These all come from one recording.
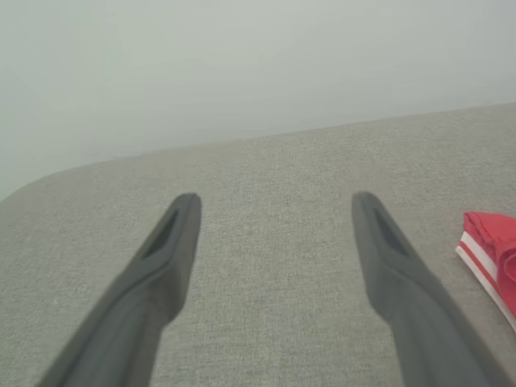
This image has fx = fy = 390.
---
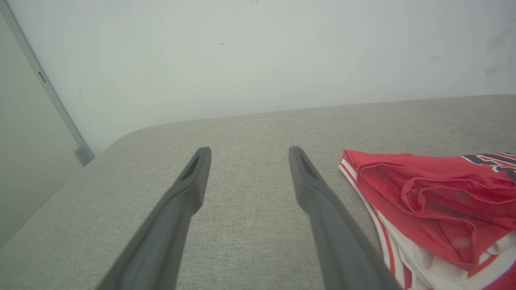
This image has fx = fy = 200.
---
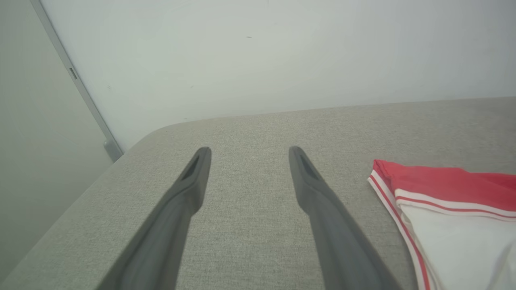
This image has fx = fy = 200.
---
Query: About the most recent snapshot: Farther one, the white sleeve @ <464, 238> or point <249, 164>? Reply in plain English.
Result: Point <249, 164> sits farther back.
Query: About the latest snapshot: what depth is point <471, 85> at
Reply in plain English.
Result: Depth: 541 mm.
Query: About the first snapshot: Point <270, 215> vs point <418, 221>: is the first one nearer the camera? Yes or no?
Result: no
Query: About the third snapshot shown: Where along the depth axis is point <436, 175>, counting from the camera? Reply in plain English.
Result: Depth: 220 mm.
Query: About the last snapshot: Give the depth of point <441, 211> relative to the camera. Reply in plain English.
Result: About 190 mm.
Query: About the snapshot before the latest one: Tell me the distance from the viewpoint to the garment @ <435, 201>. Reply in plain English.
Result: I'd say 169 mm.
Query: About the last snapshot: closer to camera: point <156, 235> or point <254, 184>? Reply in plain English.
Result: Point <156, 235> is closer.
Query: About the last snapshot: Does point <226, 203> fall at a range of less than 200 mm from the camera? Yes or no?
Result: no
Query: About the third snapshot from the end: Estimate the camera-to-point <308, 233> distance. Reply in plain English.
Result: The camera is 293 mm from point <308, 233>.
